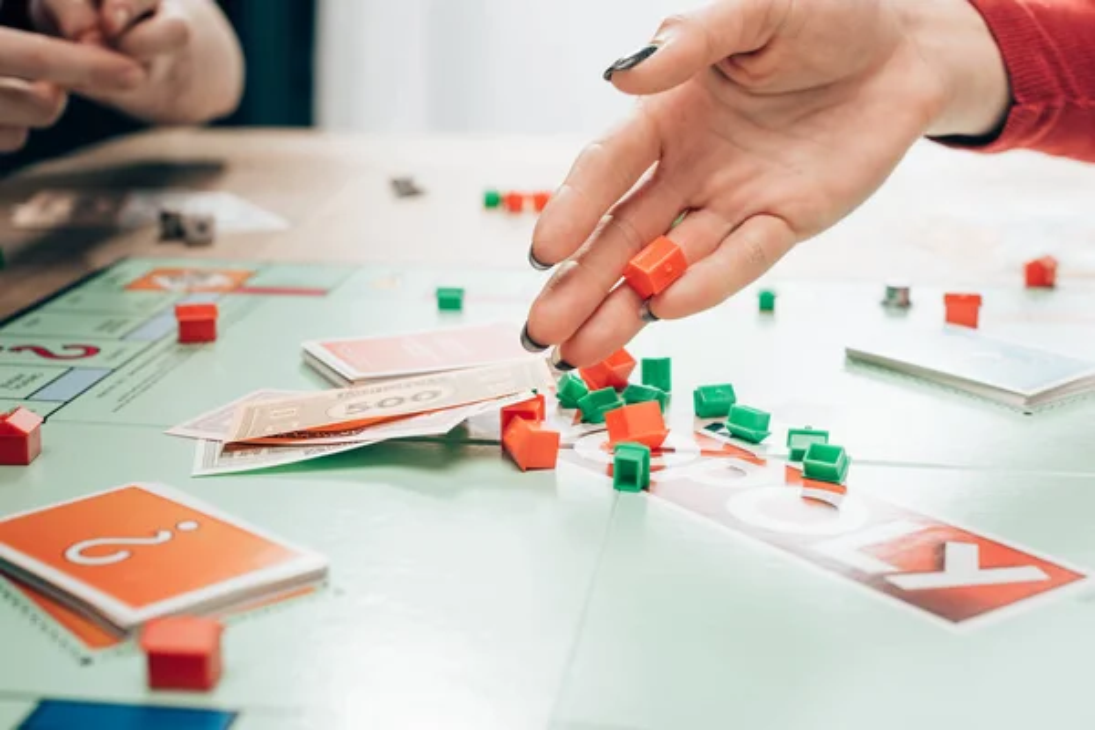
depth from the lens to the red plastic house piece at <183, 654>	0.456 m
